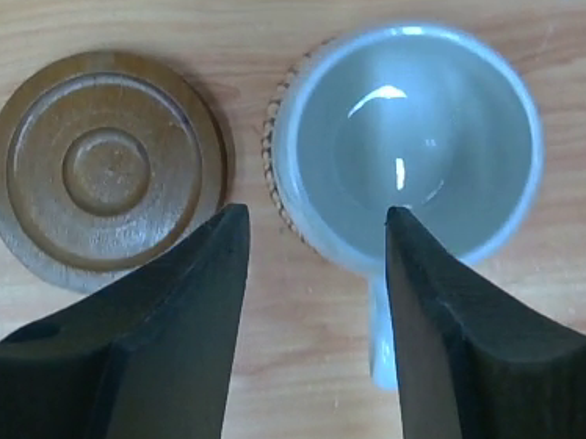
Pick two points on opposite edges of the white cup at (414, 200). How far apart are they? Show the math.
Actual size ≈ 7.9 cm
Opposite edges: (282, 99), (486, 256)
Size in pixels = √((486 - 282)² + (256 - 99)²) = 257 px
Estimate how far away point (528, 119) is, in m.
0.19
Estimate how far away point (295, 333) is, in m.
0.28
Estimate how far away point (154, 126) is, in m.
0.27
